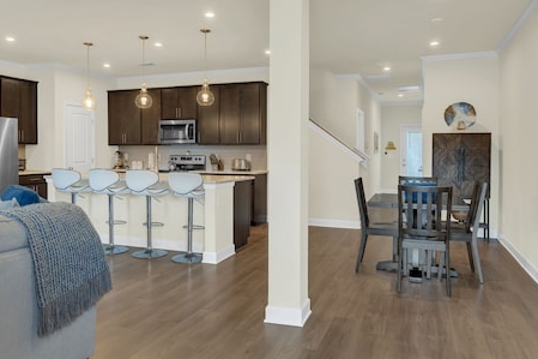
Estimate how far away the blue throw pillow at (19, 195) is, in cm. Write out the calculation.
Edges: (5, 188), (44, 201)
True size ≈ 27.4 cm
Apparent size = sqrt((44 - 5)^2 + (201 - 188)^2) = 41 px
Focal length ≈ 420 px
Distance from the camera = focal length * true size / apparent size = 420 * 27.4 / 41 = 280.7 cm
